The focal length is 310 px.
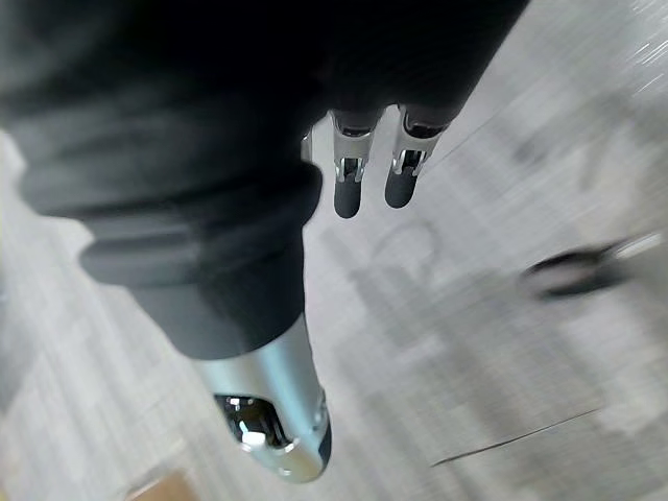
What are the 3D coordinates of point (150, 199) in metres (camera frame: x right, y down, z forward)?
(-0.028, -0.010, 0.050)

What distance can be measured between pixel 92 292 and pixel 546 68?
1369 mm

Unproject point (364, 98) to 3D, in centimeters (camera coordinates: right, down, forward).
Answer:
(0.8, -3.2, 6.0)

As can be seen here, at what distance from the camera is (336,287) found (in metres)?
0.63

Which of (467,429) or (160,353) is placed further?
(160,353)

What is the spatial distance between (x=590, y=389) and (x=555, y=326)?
0.322 ft

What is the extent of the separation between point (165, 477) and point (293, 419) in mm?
1144

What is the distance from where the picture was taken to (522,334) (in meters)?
0.48

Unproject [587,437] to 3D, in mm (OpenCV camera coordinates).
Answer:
(378, 251, 448)

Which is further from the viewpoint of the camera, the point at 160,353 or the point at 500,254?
the point at 160,353

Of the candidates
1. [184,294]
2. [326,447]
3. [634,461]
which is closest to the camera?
[184,294]

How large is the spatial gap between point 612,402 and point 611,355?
2.63 inches

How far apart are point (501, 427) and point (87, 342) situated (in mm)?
1319

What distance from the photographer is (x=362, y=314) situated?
0.60m

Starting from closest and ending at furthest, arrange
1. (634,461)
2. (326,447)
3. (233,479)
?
1. (326,447)
2. (634,461)
3. (233,479)

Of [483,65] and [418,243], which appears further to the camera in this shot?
[418,243]

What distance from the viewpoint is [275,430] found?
0.09 m

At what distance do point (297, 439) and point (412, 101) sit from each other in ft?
0.33

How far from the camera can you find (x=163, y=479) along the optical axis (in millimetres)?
952

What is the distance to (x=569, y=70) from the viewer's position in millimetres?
439

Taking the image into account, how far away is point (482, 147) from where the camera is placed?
1.619ft

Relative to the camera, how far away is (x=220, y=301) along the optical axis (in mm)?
65

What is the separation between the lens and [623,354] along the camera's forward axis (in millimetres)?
426
